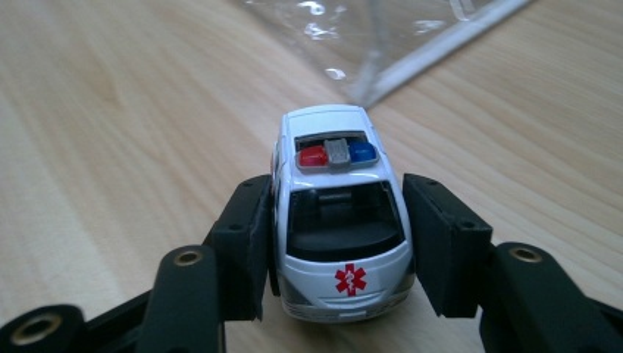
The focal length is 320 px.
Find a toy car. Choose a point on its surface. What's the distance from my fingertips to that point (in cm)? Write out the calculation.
Where the fingertips would meet: pixel (336, 194), depth ≈ 11.2 cm
Toy car: pixel (344, 268), depth ≈ 7.3 cm
Forward = object depth − fingertip depth = 7.3 − 11.2 = -3.9 cm
Right of the fingertips ≈ -0.1 cm
Down from the fingertips ≈ 1.4 cm
Distance = √(forward² + right² + down²) = √((-3.9)² + (-0.1)² + 1.4²) = 4.1 cm
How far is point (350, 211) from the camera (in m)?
0.081
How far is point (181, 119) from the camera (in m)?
0.154
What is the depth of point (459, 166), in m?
0.135
